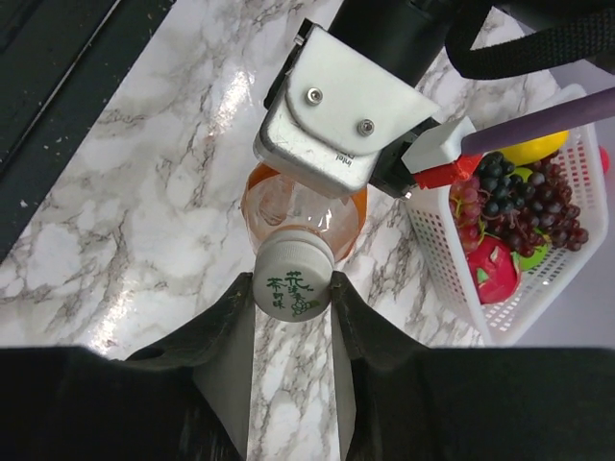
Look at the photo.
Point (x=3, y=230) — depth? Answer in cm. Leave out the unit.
31.1
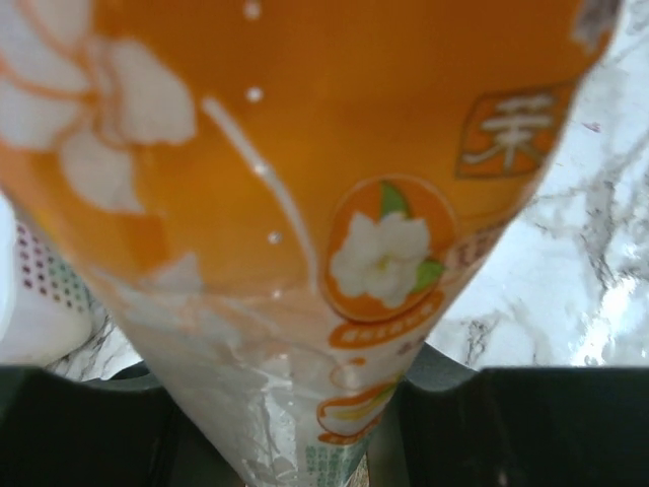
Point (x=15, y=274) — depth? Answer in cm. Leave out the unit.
21.6
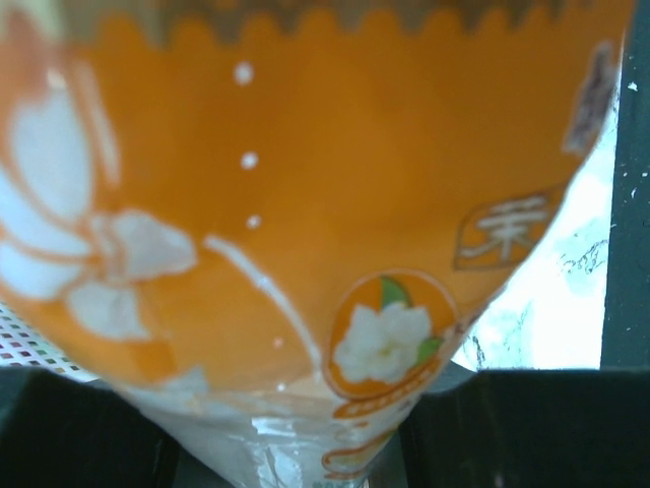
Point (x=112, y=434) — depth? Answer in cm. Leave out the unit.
5.2
